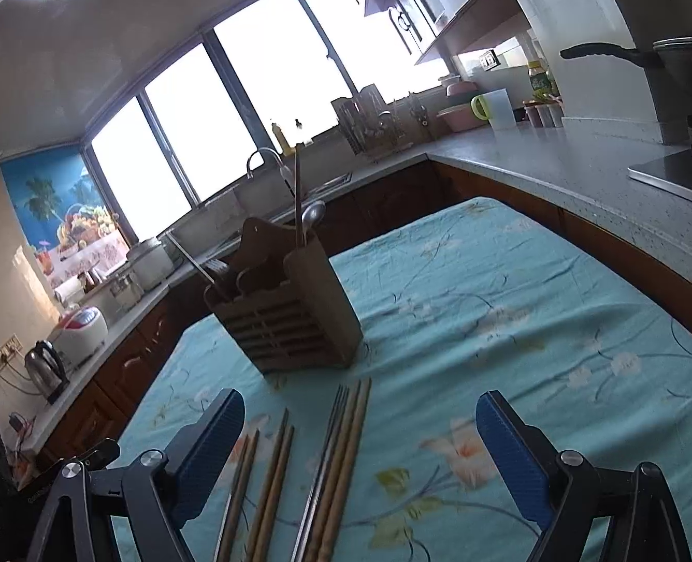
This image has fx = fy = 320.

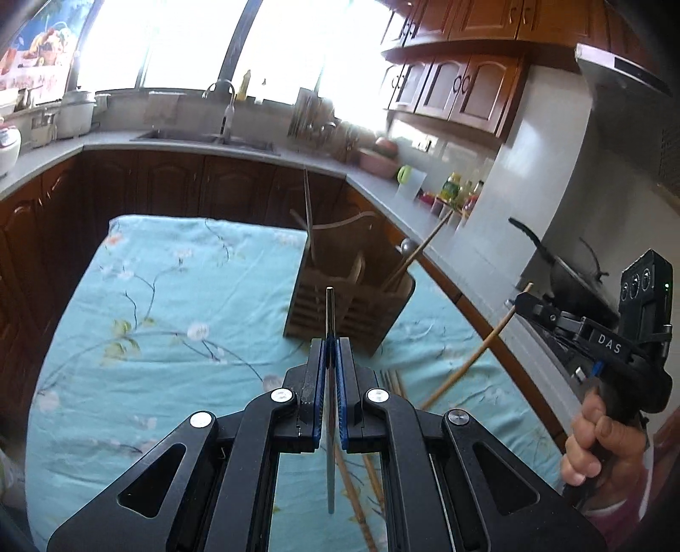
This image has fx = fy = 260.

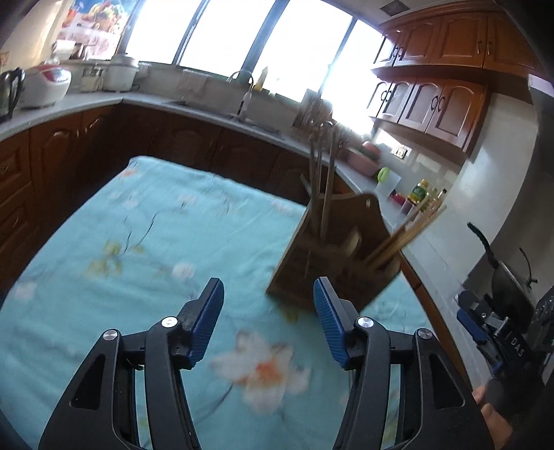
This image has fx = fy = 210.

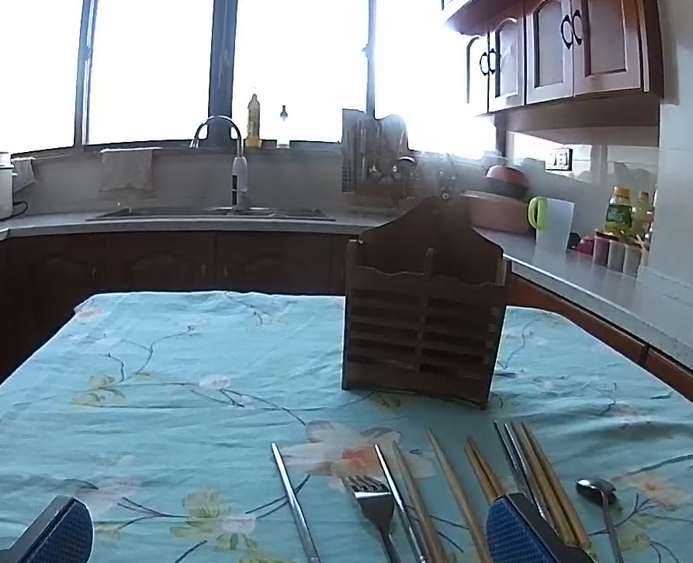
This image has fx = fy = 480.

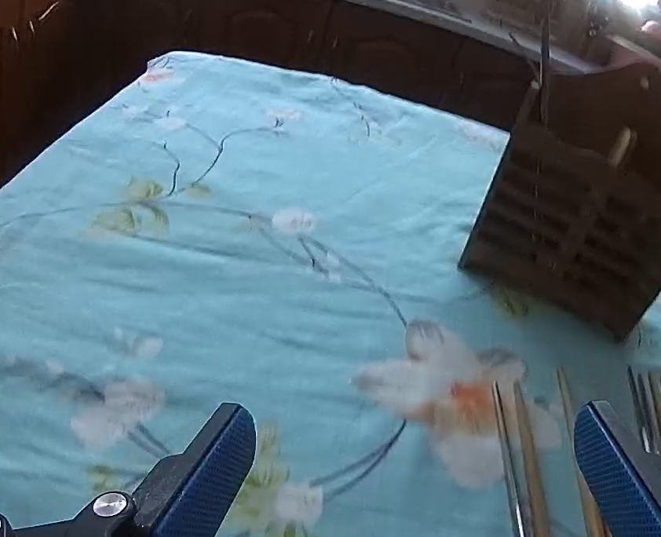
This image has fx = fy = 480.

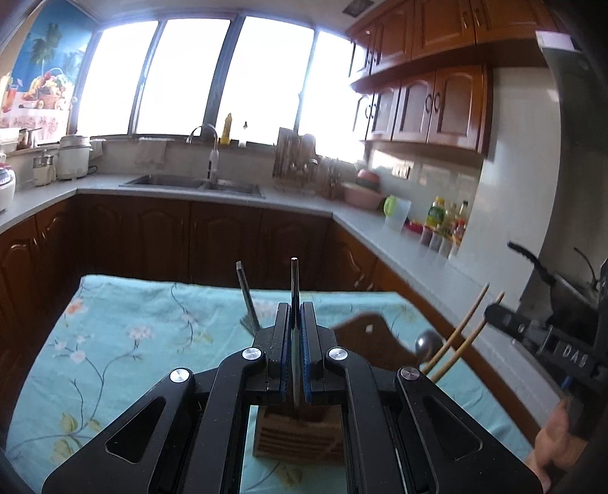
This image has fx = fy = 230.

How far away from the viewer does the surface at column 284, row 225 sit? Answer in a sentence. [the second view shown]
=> The surface at column 284, row 225 sits about 1.377 m away.
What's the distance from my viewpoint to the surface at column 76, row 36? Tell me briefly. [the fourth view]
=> Approximately 1.801 m.
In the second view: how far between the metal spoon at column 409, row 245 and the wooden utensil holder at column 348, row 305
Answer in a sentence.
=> That's roughly 0.130 m.
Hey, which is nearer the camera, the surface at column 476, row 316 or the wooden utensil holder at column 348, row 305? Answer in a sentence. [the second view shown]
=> The wooden utensil holder at column 348, row 305 is nearer.
